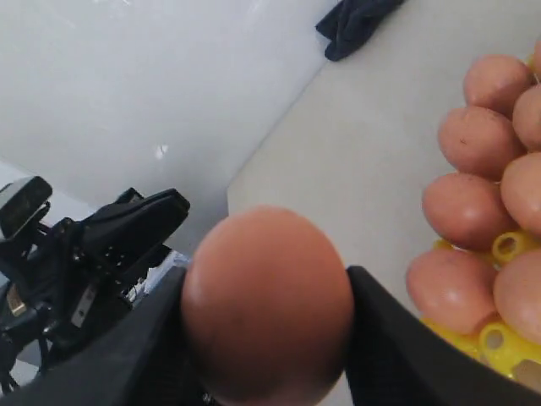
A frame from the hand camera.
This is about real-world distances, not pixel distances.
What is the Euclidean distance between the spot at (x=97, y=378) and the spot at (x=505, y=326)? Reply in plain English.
Close to 7.6 inches.
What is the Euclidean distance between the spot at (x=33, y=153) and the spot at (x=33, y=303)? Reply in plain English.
Close to 21.0 inches.
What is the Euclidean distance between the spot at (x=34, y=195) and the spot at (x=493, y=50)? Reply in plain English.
Close to 16.7 inches.
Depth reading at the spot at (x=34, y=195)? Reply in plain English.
Roughly 13.0 inches from the viewpoint.
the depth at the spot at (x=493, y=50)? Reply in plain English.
About 15.7 inches.
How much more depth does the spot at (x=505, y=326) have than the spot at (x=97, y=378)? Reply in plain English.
Something like 5.1 inches.
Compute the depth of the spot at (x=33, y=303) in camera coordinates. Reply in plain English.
Looks like 11.5 inches.
